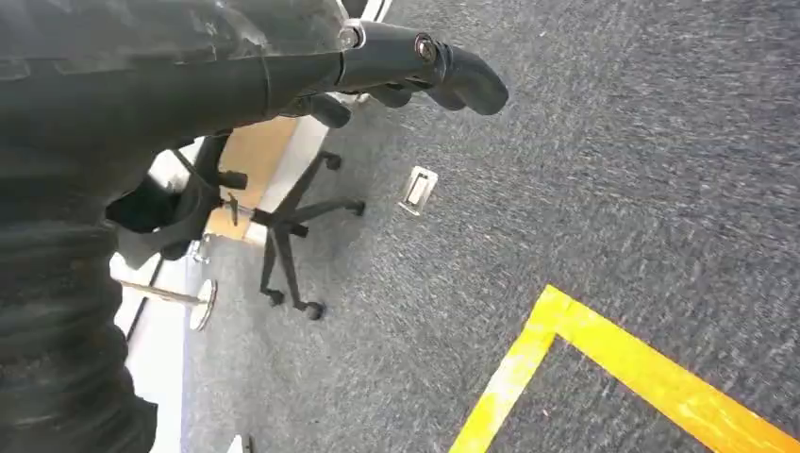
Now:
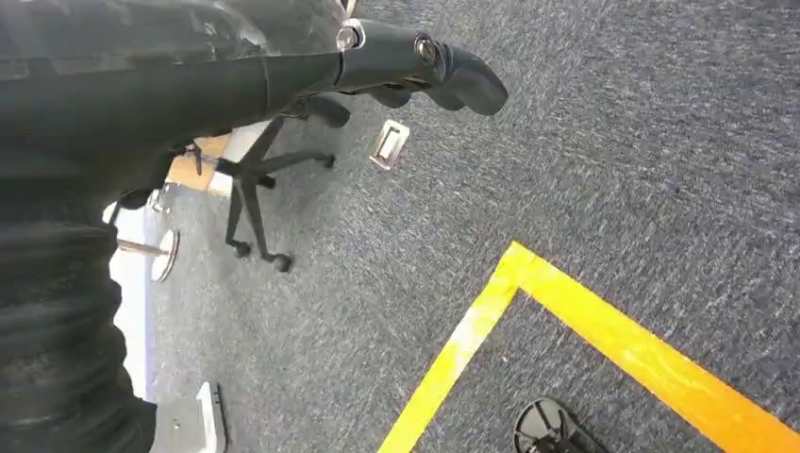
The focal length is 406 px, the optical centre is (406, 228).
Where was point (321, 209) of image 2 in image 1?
[352, 256]
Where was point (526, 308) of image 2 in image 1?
[566, 356]
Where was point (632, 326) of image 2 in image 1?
[686, 376]
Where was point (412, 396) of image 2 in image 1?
[449, 452]
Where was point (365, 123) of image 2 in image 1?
[394, 170]
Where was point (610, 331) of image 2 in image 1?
[661, 382]
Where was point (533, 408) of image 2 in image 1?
out of view
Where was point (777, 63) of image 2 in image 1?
out of view
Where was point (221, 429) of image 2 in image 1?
out of view
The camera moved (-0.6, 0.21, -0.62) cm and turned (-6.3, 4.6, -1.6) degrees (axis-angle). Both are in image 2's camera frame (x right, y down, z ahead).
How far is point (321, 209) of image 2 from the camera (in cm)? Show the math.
Same point in image 1: (352, 256)
Lens distortion: small
Without the rotation = (352, 256) rotated by (6.3, -4.6, 1.6) degrees = (318, 209)
Parallax in x = 318 - 321 = -3 px, too small to triangulate
Depth ~ 124.7 cm
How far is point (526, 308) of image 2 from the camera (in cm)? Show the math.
Same point in image 1: (566, 356)
Lens distortion: small
Without the rotation = (566, 356) rotated by (6.3, -4.6, 1.6) degrees = (523, 309)
Parallax in x = 523 - 526 = -3 px, too small to triangulate
Depth ~ 66.6 cm
